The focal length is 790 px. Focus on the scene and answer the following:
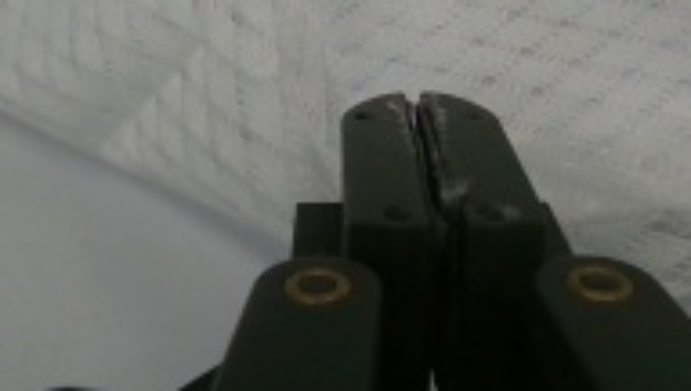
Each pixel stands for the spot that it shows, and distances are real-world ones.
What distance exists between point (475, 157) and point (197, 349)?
67 mm

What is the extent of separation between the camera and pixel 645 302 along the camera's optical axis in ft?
0.228

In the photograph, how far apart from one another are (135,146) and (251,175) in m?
0.026

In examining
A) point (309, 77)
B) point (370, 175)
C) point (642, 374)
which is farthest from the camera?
point (309, 77)

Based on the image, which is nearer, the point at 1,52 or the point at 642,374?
the point at 642,374

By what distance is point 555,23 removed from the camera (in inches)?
5.85

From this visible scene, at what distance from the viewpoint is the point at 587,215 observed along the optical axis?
11.9cm

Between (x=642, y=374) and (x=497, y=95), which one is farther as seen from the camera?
(x=497, y=95)

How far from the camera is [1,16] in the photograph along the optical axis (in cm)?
16.1

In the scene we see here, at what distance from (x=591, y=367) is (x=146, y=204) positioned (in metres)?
0.097

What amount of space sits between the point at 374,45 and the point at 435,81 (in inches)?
0.59

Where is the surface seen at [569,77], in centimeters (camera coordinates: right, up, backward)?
(4.2, 2.2, -14.5)

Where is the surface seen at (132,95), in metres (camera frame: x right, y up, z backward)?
(-0.040, 0.019, -0.147)

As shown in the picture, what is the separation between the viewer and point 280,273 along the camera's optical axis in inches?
2.94

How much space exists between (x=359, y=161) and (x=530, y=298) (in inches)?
1.04

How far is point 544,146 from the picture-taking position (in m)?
0.139

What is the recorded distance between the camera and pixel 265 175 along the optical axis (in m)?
0.132

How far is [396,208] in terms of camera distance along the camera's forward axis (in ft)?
0.264

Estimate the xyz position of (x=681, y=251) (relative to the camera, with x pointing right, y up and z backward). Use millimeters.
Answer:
(51, -8, -117)

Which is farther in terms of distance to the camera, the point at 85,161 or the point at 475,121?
the point at 85,161

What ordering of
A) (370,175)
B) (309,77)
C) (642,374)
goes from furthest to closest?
(309,77), (370,175), (642,374)

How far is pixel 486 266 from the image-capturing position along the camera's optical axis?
76 mm
